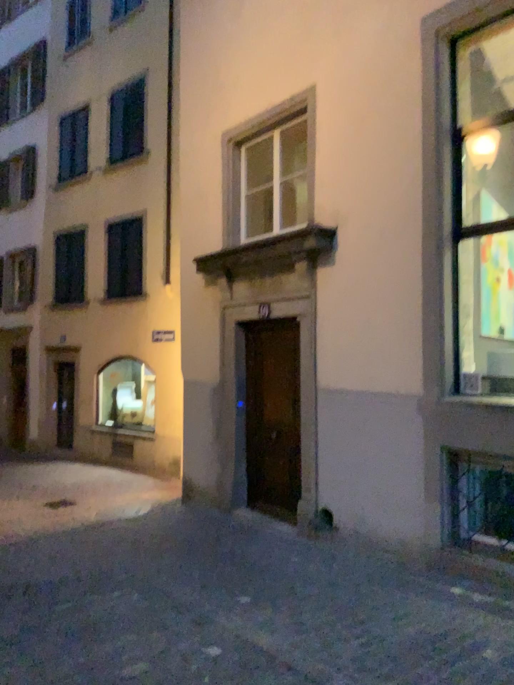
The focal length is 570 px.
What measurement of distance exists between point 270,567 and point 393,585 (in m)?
0.98

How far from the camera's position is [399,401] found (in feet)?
15.9

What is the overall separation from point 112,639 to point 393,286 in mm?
3396

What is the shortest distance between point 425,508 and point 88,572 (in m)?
2.79

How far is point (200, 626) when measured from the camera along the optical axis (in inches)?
138

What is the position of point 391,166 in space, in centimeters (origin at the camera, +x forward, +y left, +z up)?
(495, -117, 147)

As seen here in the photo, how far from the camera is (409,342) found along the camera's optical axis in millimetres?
4824

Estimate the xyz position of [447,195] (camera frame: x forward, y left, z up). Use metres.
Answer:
(4.64, -1.56, 1.14)

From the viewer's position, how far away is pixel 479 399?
4.48m

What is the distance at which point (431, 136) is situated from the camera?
4672 millimetres

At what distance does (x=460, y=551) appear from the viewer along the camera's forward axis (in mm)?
4492

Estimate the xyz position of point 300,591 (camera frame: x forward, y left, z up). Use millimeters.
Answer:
(4000, -309, -1805)

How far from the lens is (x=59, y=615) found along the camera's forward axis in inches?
146

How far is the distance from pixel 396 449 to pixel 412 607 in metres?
1.45

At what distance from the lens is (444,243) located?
182 inches

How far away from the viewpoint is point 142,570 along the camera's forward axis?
14.9ft

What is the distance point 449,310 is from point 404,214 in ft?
3.03
